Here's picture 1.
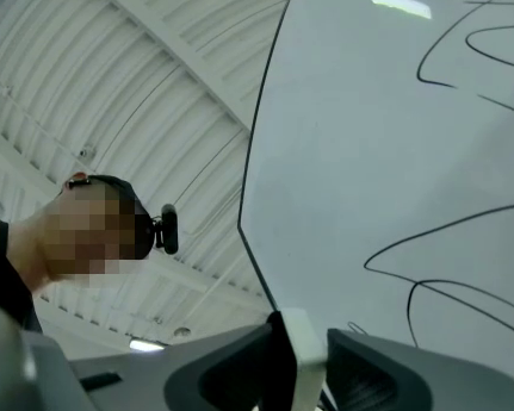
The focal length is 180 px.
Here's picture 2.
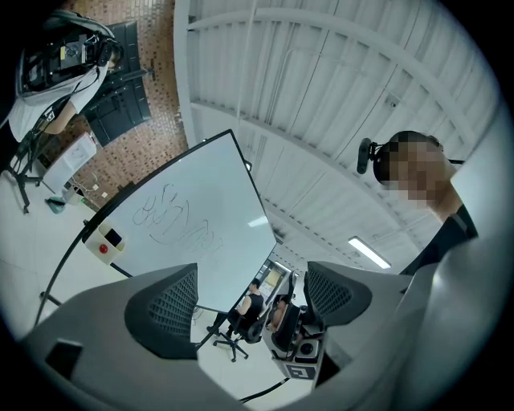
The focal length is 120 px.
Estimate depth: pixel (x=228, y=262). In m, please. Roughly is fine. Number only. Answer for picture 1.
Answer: 2.10
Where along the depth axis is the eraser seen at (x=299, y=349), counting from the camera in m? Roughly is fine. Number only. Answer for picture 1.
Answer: 0.07
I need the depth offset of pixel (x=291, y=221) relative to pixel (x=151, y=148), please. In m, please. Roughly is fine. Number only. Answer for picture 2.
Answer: 1.10
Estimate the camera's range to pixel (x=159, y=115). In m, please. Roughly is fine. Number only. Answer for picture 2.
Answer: 1.57
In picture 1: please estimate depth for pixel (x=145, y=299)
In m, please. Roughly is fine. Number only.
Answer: 1.93
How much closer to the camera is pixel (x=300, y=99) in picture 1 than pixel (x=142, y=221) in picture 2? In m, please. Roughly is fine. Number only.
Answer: 0.14
